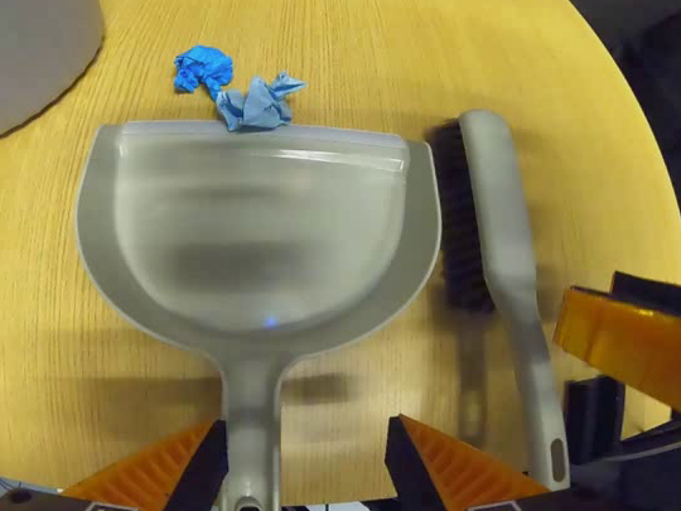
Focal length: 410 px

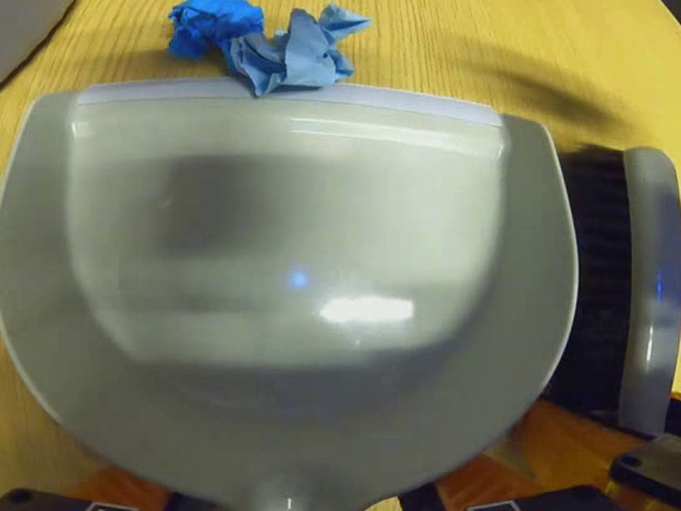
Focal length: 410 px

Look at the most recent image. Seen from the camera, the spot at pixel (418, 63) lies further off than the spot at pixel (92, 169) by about 0.042 m.
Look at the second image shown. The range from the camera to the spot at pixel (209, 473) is 0.093 m.
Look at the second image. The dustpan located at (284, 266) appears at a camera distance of 0.144 m.
